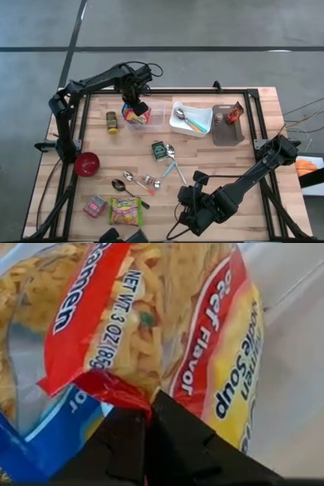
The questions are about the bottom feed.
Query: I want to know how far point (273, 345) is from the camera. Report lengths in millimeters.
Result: 240
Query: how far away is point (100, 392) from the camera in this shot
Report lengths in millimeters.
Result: 94
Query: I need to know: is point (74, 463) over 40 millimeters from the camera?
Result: Yes
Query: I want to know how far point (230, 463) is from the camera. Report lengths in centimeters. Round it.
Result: 7
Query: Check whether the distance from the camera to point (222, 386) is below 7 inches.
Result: Yes
